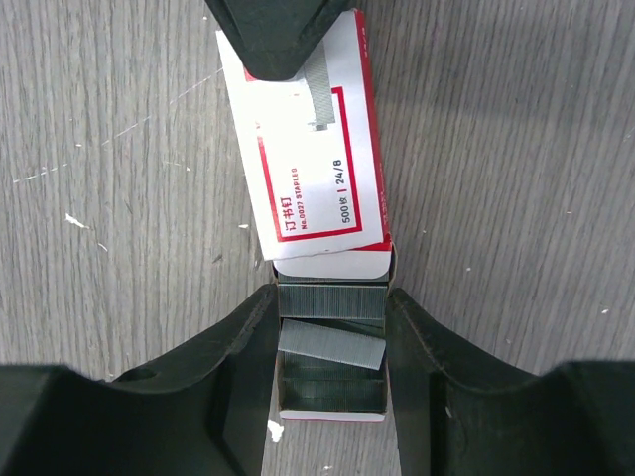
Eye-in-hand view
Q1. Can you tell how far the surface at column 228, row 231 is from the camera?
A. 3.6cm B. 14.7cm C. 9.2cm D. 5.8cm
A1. B

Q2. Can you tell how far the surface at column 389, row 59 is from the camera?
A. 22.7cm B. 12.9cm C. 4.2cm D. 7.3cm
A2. B

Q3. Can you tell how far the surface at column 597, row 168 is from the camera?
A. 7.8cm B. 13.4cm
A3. B

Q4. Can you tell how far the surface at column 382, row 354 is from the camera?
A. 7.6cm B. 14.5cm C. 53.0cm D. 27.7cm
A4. B

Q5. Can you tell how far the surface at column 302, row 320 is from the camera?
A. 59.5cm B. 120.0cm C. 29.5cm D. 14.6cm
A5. D

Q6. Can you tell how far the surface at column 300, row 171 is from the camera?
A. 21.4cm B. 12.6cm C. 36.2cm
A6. B

